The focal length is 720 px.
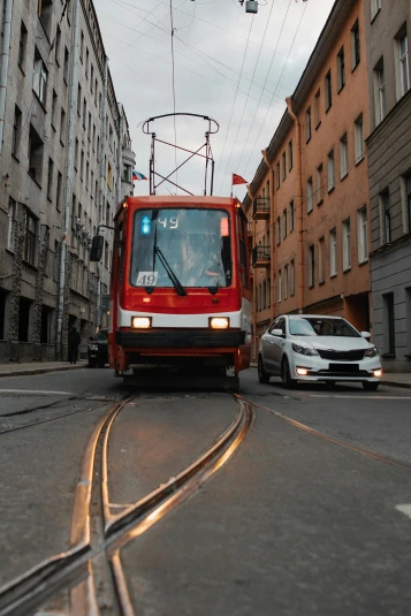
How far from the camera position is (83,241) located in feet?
134

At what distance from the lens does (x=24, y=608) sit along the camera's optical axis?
1.95 meters

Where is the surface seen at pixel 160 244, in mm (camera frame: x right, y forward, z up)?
(-692, 11051, 978)

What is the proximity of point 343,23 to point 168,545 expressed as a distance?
90.3 feet

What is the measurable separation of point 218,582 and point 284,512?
1008mm

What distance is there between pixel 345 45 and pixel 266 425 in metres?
23.6

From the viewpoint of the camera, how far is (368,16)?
23385mm

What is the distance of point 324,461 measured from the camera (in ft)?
15.4

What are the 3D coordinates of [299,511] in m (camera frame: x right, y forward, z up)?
(0.41, 3.26, -0.89)

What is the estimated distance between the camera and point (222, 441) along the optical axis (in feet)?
17.5

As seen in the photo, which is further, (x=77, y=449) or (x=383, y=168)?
(x=383, y=168)

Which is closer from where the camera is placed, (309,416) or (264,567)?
(264,567)

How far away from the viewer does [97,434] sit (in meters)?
5.71

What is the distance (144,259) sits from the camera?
1097 centimetres

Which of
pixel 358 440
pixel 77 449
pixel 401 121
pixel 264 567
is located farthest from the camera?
pixel 401 121

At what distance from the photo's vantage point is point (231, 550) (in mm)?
2622

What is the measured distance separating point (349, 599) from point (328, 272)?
28256mm

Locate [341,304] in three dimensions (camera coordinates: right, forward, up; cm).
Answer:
(521, 2792, 15)

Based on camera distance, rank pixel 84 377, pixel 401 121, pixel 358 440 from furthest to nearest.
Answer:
pixel 401 121, pixel 84 377, pixel 358 440

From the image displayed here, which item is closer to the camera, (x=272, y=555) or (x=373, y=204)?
(x=272, y=555)

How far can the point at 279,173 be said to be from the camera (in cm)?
4177

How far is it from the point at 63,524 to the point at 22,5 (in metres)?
25.2

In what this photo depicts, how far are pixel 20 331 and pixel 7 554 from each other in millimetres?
25439
